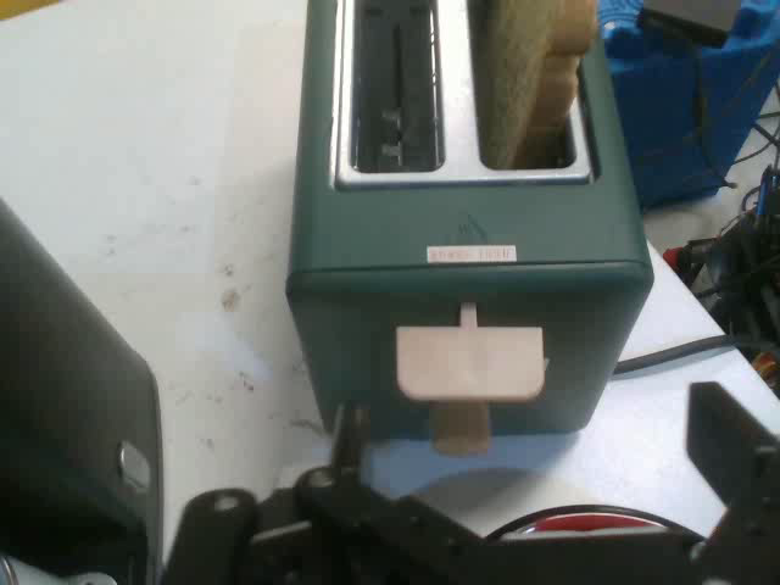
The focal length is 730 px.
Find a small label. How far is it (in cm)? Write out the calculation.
Location: (440, 255)
Opposite edges: (428, 255), (516, 253)
Apparent span = √((516 − 428)² + (255 − 253)²) = 88 px
Real span ≈ 3.0 cm
Distance from the camera = focal length × real span / apparent span = 730 × 3.0 / 88 = 24.9 cm
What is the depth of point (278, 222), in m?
0.464
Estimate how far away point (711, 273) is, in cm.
78.2
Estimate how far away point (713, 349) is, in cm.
40.9
